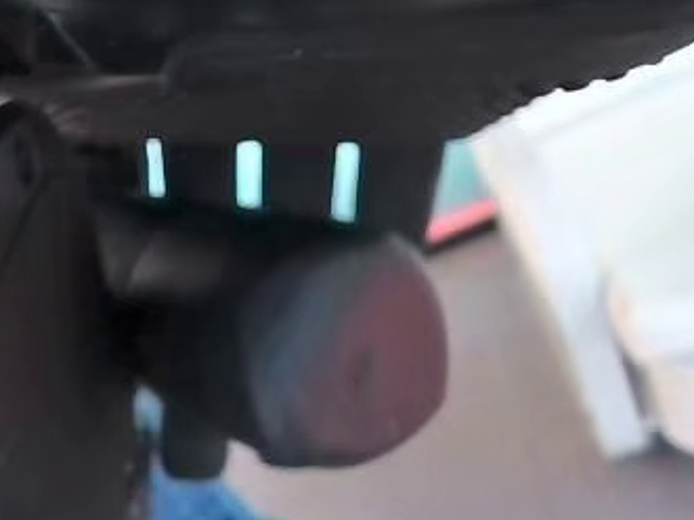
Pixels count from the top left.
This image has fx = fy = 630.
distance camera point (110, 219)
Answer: about 9.4 centimeters
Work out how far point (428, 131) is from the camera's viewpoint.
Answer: about 8.2 centimeters
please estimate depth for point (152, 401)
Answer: about 8.8 centimeters
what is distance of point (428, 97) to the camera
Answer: about 7.0 centimeters
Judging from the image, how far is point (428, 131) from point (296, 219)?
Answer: about 2.0 centimeters
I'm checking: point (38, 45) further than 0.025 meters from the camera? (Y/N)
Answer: Y
